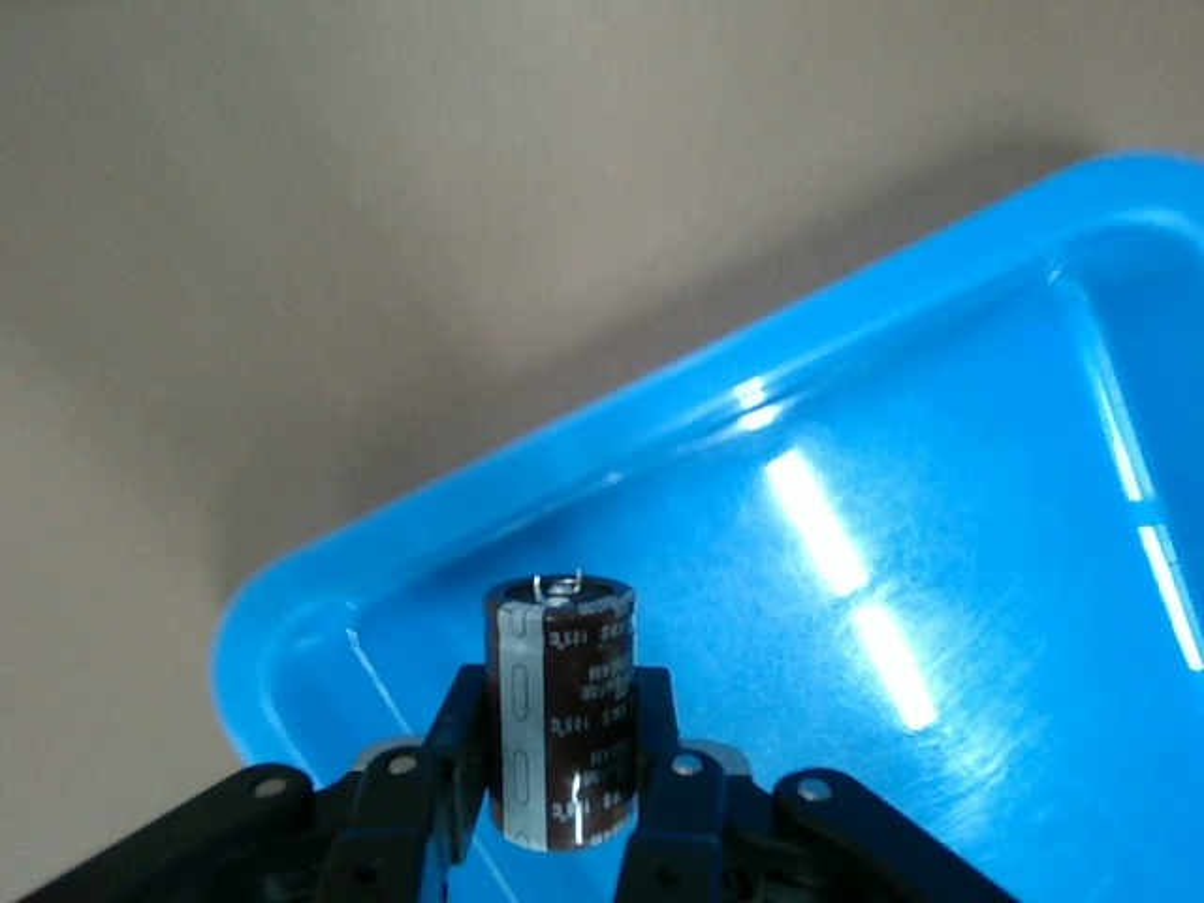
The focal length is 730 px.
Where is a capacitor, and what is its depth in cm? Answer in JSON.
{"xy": [557, 631], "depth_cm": 12.8}
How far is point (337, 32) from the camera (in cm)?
17.1
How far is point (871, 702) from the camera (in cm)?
20.2
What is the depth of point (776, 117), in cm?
17.6
